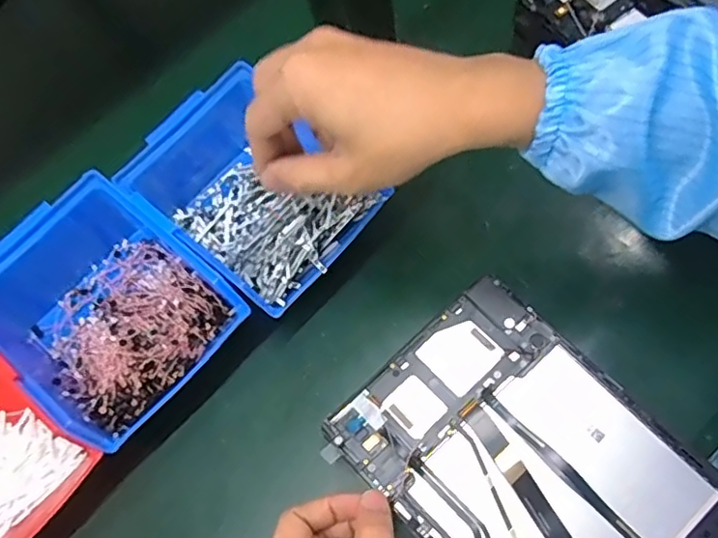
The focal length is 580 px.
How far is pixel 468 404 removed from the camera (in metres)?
0.35

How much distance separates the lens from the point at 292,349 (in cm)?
40.8

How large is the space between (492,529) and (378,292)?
0.18 metres

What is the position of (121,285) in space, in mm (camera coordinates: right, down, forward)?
(-163, 16, 433)

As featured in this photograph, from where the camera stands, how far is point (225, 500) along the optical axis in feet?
1.22

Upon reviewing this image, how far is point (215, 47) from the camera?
3.650 feet

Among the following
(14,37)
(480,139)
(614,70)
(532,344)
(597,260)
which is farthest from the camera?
(14,37)

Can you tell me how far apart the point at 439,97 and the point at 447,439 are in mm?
192

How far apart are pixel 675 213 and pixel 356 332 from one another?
0.22 metres

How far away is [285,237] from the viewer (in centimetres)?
40.1

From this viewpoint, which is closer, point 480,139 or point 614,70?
point 614,70

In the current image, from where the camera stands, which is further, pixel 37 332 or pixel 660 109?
pixel 37 332

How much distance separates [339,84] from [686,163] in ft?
0.57

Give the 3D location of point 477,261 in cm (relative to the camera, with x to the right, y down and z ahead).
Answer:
(8.7, -0.3, 41.6)

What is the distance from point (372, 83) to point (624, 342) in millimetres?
243

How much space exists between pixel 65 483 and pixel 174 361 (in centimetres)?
10.5

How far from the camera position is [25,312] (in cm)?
42.6

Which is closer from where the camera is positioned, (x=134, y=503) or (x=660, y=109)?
(x=660, y=109)

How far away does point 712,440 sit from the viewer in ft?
1.11

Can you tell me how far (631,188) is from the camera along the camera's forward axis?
0.942ft

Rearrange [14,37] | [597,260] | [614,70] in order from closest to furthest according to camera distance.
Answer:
[614,70]
[597,260]
[14,37]

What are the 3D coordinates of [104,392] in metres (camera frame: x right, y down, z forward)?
(-0.152, 0.079, 0.368)

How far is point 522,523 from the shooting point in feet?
1.03
